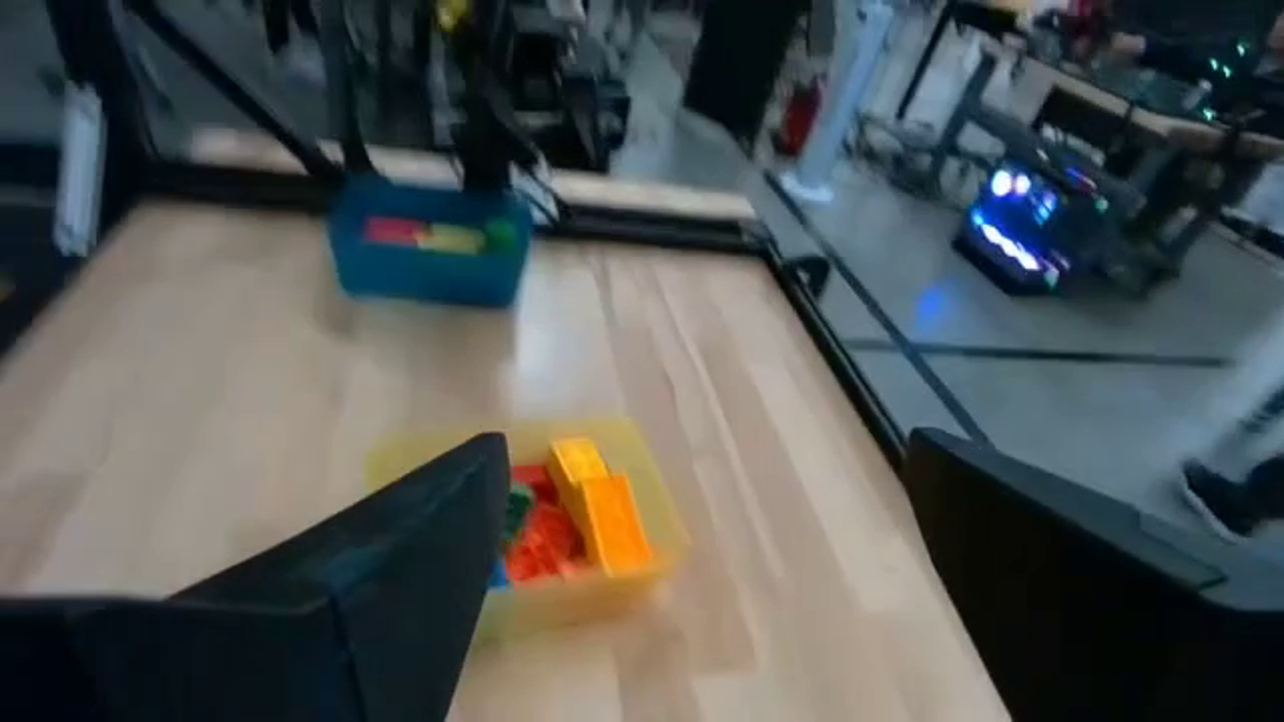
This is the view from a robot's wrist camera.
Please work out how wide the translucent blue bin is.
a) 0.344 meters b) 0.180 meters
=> b) 0.180 meters
